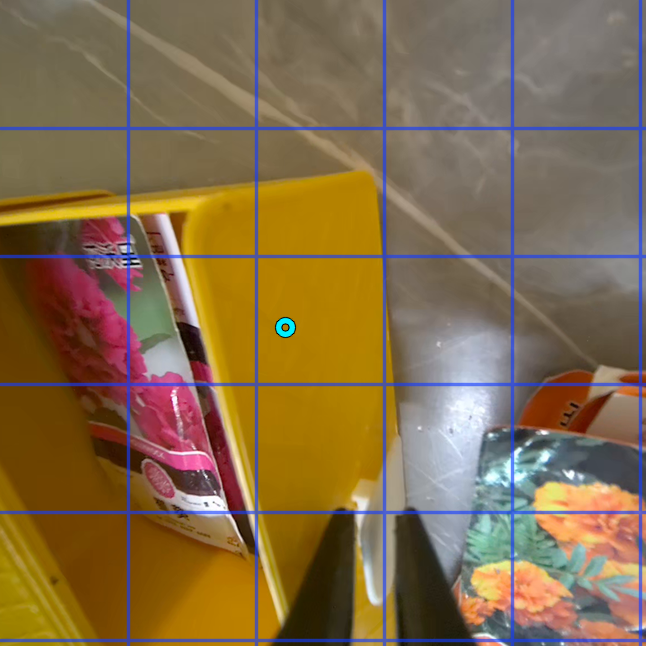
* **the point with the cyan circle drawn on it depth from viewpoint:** 7.7 centimeters
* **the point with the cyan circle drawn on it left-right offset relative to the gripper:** Left 1.6 centimeters
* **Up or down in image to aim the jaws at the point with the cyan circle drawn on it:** Up
